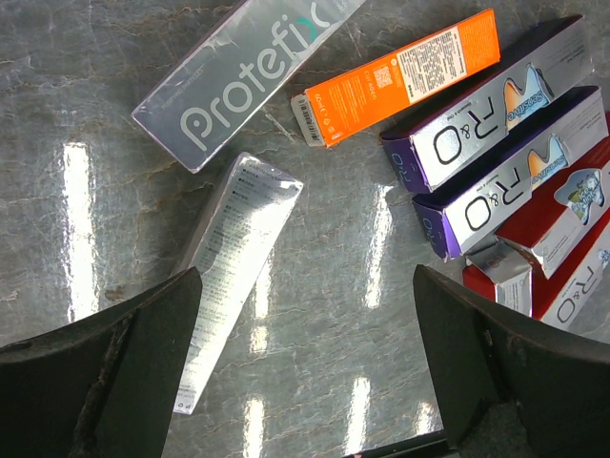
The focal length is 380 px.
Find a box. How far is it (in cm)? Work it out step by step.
Pixel: (344, 105)
Endpoints: (390, 54), (412, 104)
Size in pixels = √((412 - 390)² + (104 - 54)²) = 55 px
Real size ≈ 3.7 cm
Distance = focal length · real size / size in pixels = 380 · 3.7 / 55 = 25.6 cm
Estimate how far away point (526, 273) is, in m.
0.338
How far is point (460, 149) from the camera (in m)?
0.275
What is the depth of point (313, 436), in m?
0.337
